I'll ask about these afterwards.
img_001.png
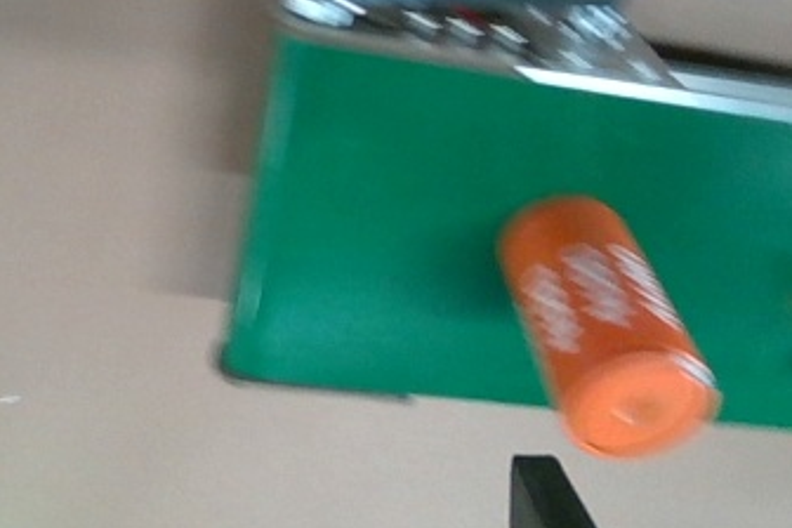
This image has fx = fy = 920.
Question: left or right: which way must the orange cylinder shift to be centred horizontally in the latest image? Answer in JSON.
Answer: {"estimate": "left"}

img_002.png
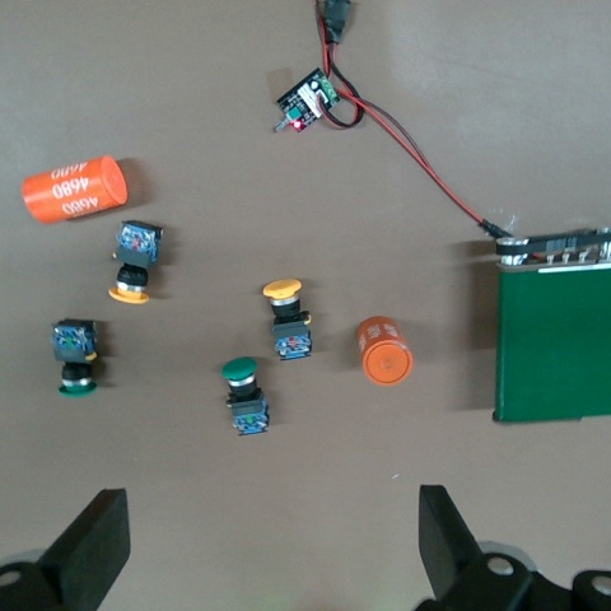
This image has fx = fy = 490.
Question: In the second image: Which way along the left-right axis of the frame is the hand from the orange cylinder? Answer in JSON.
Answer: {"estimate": "right"}

